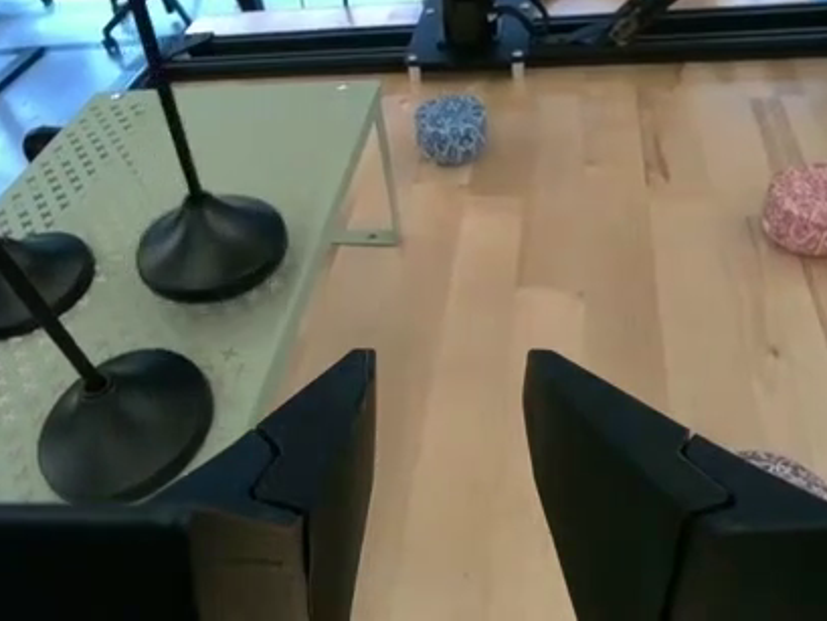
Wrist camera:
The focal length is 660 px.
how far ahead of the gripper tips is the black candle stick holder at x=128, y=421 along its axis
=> 111 mm
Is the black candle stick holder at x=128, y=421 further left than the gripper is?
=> yes
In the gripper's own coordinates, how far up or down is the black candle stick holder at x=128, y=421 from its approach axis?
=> down: 83 mm
